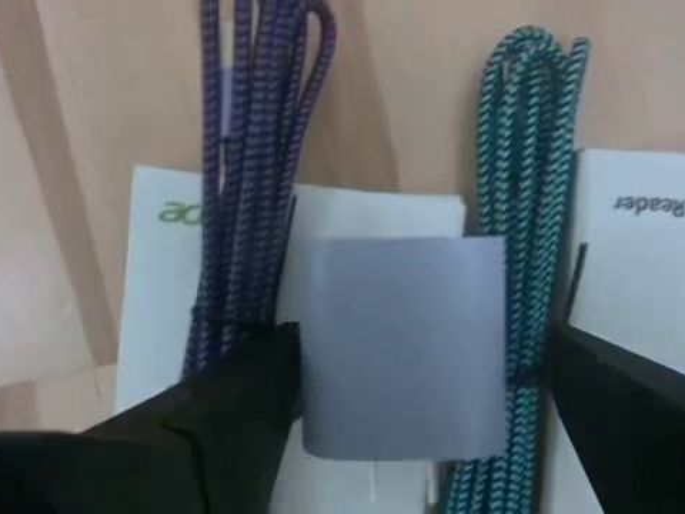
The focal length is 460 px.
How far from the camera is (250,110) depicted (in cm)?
10.8

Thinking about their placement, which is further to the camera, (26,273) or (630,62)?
(26,273)

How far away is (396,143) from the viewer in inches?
5.06

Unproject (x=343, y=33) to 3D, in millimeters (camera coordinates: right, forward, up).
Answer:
(0, 129, 62)

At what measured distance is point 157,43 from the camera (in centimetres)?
13.5

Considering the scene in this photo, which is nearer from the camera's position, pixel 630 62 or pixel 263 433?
pixel 263 433

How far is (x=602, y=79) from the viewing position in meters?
0.121

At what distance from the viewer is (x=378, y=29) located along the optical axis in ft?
0.418

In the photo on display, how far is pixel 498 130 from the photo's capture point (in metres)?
0.110

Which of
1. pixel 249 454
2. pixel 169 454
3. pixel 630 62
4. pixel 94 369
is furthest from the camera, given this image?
pixel 94 369

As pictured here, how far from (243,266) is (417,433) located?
0.177 ft

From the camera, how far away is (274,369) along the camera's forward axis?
0.087m

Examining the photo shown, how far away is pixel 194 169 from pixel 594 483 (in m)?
0.124

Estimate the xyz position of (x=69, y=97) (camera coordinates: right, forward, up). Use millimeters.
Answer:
(-78, 139, 45)

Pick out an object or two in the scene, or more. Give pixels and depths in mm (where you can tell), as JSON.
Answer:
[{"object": "lilac cube", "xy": [403, 344], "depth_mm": 93}, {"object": "purple cable", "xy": [254, 170]}]

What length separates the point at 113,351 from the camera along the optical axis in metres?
0.141

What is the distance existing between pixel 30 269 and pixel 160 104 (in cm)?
6.2

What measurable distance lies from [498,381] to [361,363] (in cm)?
3.0
